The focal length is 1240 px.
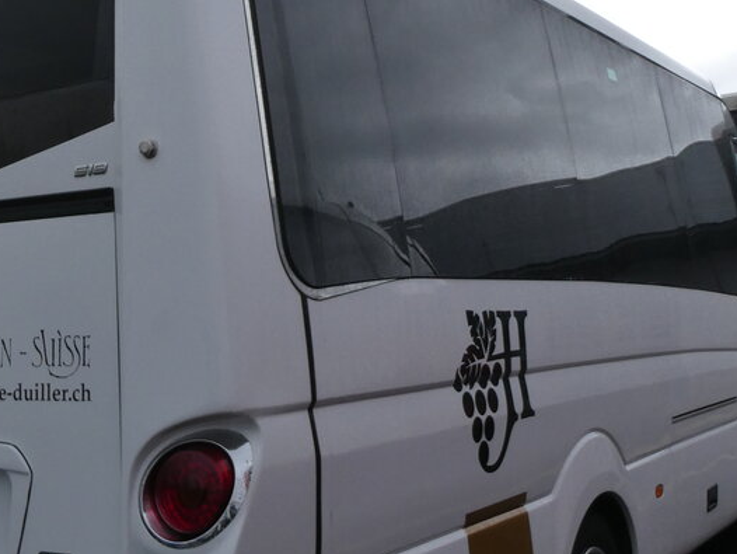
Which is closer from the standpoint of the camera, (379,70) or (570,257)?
(379,70)

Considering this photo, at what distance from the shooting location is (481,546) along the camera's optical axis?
3.61 m

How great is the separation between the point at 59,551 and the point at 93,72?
1.14m

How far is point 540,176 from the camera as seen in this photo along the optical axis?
14.2 feet

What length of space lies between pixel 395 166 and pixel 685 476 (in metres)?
2.83

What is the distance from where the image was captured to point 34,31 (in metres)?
3.06

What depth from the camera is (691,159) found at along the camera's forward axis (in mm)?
6293

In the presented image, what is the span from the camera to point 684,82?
6.55 metres

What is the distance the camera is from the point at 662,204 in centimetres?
564

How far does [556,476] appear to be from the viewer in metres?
4.16

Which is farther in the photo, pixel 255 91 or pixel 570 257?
pixel 570 257

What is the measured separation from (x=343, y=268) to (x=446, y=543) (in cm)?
88

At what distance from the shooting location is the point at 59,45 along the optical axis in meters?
3.00

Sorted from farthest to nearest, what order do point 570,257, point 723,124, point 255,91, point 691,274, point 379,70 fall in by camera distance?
point 723,124
point 691,274
point 570,257
point 379,70
point 255,91

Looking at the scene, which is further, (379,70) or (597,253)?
(597,253)

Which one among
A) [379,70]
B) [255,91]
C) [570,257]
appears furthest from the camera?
[570,257]

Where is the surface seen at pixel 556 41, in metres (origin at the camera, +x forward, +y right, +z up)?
(4.77, 0.71, 0.89)

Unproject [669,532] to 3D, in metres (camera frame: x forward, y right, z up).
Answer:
(5.34, 1.27, -1.08)

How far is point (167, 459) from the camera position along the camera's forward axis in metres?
2.75

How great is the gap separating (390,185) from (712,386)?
3.29 meters

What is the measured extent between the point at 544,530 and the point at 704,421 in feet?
7.00

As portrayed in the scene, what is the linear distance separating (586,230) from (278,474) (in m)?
2.24

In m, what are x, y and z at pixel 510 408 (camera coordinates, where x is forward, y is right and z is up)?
(3.82, 0.43, -0.40)
